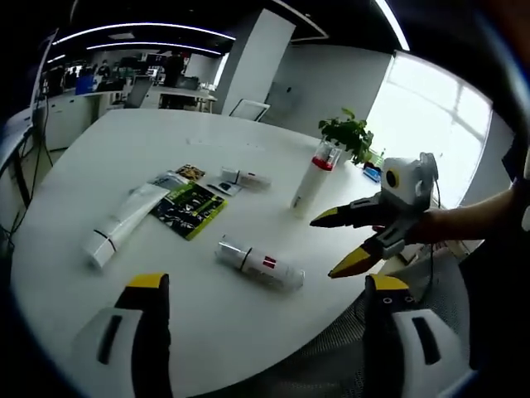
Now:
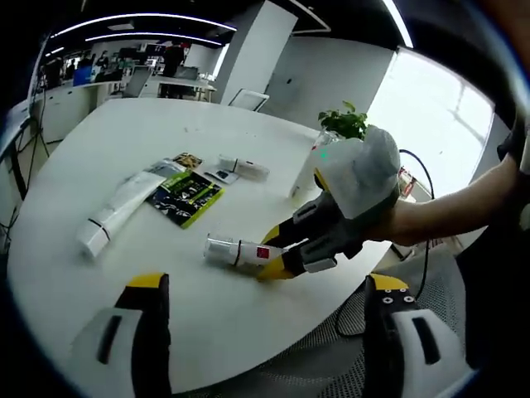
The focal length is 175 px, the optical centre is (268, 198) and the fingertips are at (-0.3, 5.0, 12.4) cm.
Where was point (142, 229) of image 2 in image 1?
[148, 240]
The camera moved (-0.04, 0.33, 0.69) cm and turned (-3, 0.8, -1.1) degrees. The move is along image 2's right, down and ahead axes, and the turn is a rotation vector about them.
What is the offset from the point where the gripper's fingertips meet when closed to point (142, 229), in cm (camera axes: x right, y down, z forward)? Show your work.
Match in image 1: (148, 240)
Lens distortion: too large to triangulate
Depth ≈ 19.0 cm
Right of the camera ≈ -17.0 cm
Down from the camera ≈ 4.1 cm
Offset = (right, down, depth) − fingertips = (-17.0, 4.1, 19.0) − (-0.3, 5.0, 12.4) = (-16.7, -0.9, 6.6) cm
Between the fingers? no
